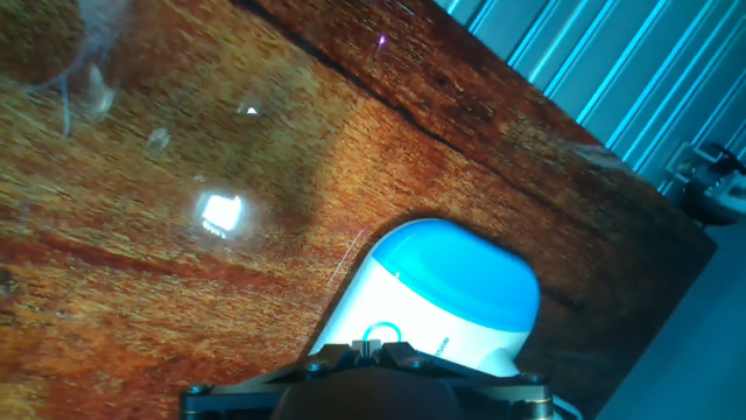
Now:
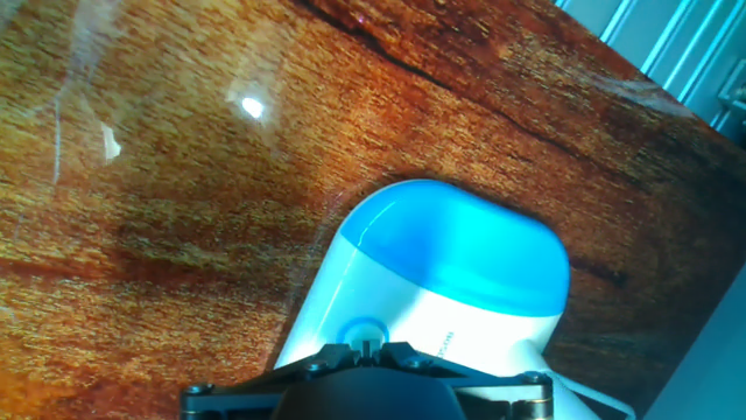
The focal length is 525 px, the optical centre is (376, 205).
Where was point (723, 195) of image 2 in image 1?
[664, 246]
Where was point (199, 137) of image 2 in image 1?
[278, 177]
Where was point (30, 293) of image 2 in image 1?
[140, 284]
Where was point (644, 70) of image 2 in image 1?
[607, 146]
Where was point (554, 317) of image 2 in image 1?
[524, 333]
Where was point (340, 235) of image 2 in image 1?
[371, 256]
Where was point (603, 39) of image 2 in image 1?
[578, 121]
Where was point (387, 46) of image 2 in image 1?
[419, 119]
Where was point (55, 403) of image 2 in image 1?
[142, 370]
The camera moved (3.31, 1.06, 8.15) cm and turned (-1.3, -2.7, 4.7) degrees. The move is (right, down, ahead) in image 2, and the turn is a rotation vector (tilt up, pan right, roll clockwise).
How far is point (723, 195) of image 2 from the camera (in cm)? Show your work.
Same point in image 1: (664, 246)
Lens distortion: small
With the camera's turn undone = (664, 246) rotated by (1.3, 2.7, -4.7) degrees = (699, 210)
Disparity in x = 699 - 723 = -24 px
Pixels from centre = 699 - 376 = 323 px
Depth = (focal length × move right - pixels from centre × move ahead) / disparity = (525 × 3.31 - 323 × 8.15) / (-24) = (1737.75 - 2632.45) / (-24) = -894.7 / (-24) = 37.3 cm
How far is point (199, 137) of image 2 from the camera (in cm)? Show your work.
Same point in image 1: (278, 177)
Lens distortion: small
With the camera's turn undone = (278, 177) rotated by (1.3, 2.7, -4.7) degrees = (301, 172)
Disparity in x = 301 - 199 = 102 px
Pixels from centre = 301 - 376 = -75 px
Depth = (focal length × move right - pixels from centre × move ahead) / disparity = (525 × 3.31 - (-75) × 8.15) / 102 = (1737.75 - (-611.25)) / 102 = 2349 / 102 = 23.0 cm
